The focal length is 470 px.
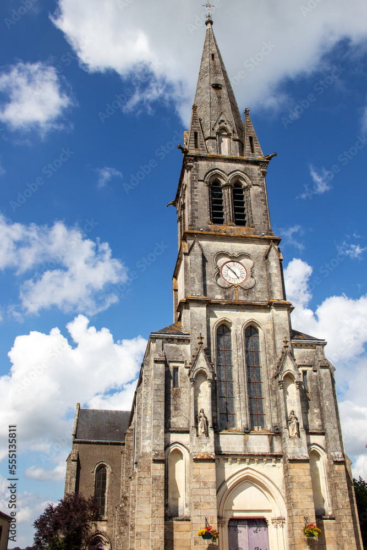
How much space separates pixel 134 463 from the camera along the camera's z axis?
2431 centimetres

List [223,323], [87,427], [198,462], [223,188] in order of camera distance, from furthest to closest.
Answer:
[87,427]
[223,188]
[223,323]
[198,462]

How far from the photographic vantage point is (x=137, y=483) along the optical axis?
18422 mm

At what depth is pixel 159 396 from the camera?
1983cm

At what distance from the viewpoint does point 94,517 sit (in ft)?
93.9

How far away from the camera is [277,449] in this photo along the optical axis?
776 inches

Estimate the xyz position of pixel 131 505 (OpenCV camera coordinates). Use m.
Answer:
(-2.73, 12.14, 24.72)

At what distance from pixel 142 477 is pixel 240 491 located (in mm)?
4083

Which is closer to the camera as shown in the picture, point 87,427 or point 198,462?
point 198,462

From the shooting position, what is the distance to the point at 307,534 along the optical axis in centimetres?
1758

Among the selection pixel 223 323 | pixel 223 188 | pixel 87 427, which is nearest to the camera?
pixel 223 323

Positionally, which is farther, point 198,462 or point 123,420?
point 123,420

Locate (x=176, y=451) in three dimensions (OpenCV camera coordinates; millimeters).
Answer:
(-272, 7256, 19297)

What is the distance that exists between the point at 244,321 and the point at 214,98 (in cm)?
1527

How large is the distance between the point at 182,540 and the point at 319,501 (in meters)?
5.82

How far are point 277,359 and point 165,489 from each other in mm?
7363

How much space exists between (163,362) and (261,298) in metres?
6.06

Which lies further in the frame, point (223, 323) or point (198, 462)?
point (223, 323)

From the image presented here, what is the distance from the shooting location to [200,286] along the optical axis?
74.1 ft

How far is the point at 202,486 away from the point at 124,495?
1277cm

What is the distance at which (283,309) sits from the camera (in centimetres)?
2253

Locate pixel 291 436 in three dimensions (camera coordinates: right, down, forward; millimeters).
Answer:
(4478, 6694, 19375)

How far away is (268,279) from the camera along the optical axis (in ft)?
77.2
